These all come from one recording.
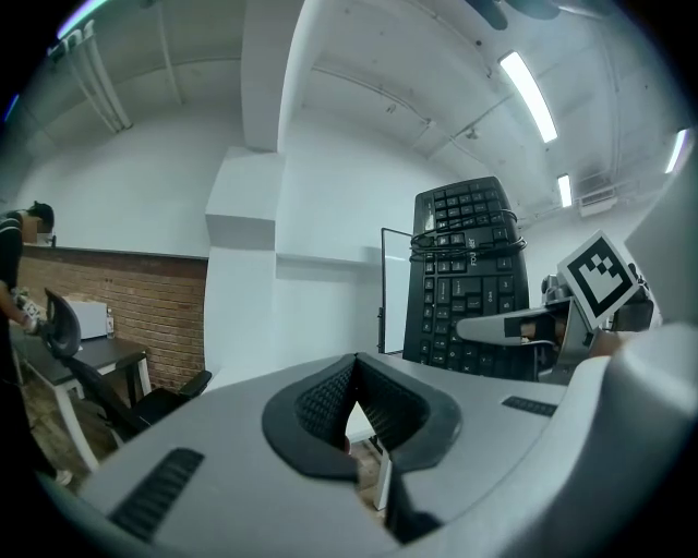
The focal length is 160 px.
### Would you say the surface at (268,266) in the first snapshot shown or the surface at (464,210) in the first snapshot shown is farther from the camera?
It's the surface at (268,266) in the first snapshot shown.

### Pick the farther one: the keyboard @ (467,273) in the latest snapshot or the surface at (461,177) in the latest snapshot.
The more distant is the surface at (461,177) in the latest snapshot.

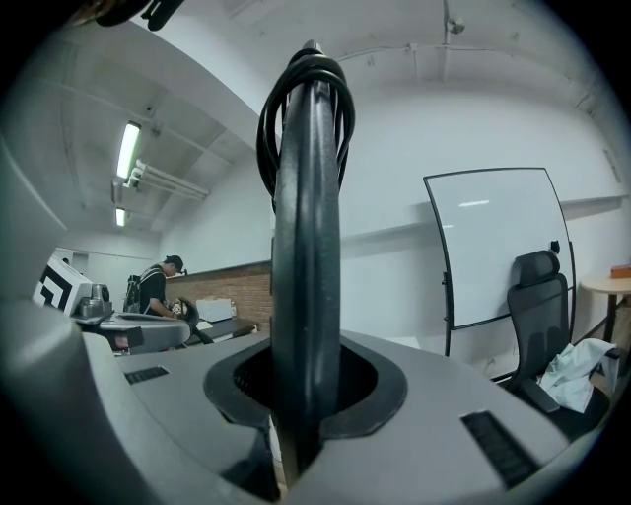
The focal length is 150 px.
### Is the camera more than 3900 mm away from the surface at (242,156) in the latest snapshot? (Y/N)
N.

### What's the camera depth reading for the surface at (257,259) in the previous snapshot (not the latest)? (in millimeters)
Roughly 934 mm.

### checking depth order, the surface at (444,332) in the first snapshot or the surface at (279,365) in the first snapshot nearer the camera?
The surface at (444,332) in the first snapshot is in front.

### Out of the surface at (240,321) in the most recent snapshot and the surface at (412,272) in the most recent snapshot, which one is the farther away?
The surface at (240,321) in the most recent snapshot is farther.

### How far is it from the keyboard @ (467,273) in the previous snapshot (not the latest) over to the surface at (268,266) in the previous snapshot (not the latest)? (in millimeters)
About 1017 mm.

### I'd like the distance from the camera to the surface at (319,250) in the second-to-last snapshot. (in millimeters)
About 1119 mm from the camera.

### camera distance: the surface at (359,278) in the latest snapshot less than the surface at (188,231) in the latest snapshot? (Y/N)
Y.

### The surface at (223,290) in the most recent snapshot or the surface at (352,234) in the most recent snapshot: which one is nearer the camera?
The surface at (352,234) in the most recent snapshot, I think.

